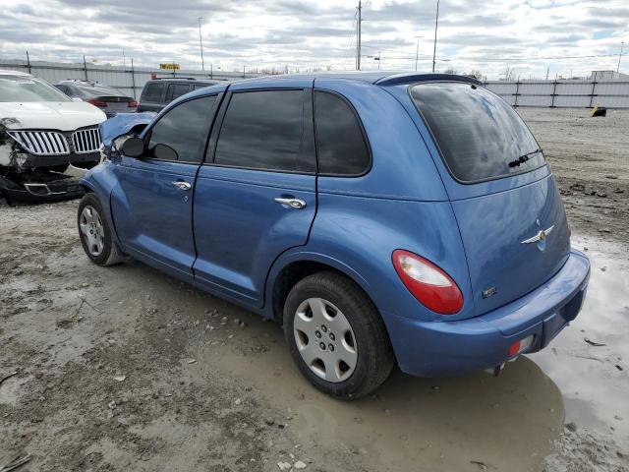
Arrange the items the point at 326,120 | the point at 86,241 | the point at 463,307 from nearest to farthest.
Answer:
the point at 463,307 < the point at 326,120 < the point at 86,241

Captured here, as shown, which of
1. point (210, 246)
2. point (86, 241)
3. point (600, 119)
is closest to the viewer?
point (210, 246)

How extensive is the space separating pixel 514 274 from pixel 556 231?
1.96ft

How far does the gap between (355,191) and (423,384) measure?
4.35 ft

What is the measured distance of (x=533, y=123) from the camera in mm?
23312

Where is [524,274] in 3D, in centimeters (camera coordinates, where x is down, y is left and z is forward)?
(20, -110, 260)

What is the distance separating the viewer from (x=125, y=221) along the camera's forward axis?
167 inches

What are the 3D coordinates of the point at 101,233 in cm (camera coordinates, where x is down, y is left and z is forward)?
(-2, 203, 473)

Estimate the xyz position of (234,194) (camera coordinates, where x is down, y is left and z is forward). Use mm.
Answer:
(-265, 509, 3145)

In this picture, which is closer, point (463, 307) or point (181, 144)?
point (463, 307)

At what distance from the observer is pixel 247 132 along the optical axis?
322cm

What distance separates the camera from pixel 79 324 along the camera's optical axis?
3791 millimetres

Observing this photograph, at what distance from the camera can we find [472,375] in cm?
314

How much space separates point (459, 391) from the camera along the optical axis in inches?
117

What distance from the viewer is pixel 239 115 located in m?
3.29

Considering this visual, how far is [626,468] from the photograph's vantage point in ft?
7.78

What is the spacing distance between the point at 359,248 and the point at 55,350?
2.34 metres

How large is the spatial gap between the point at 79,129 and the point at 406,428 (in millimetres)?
6819

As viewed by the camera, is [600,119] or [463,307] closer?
[463,307]

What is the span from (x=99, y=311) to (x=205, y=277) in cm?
114

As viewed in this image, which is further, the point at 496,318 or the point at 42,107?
the point at 42,107

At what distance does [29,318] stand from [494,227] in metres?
3.50

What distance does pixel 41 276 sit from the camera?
472 cm
